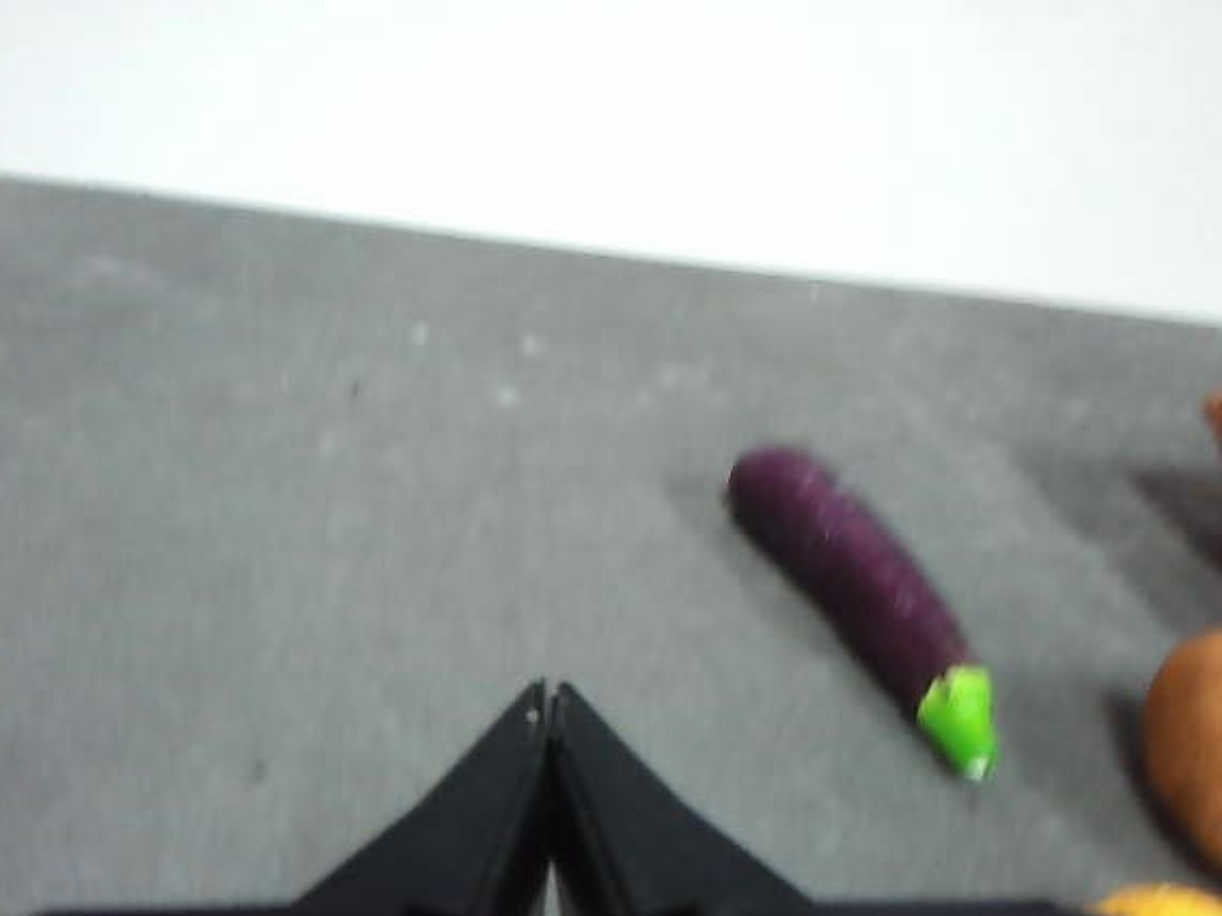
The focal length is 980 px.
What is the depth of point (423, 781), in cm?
28.4
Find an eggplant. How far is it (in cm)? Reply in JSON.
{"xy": [867, 602], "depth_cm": 35.7}
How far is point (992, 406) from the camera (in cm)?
59.5
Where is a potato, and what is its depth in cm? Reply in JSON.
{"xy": [1190, 744], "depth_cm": 30.1}
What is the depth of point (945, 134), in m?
0.72
